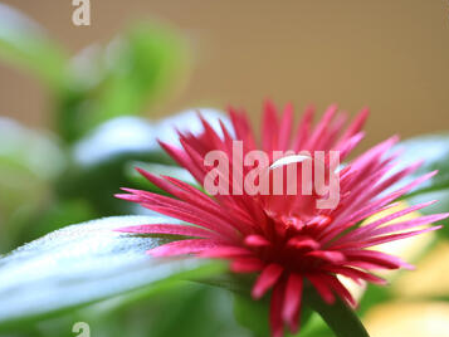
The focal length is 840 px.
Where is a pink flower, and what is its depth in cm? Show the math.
Pixel: (288, 218)
Edge pixels: (117, 195), (444, 218)
Span in the image = sqrt((444 - 117)^2 + (218 - 195)^2) = 328 px
Physical span: about 1.5 cm
Depth = focal length * physical span / span in the image = 840 * 1.5 / 328 = 3.8 cm
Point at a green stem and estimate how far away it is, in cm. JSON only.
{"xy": [347, 331], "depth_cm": 3.8}
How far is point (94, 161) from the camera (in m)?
0.055
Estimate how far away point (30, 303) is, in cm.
3.5
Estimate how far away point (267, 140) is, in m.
0.042
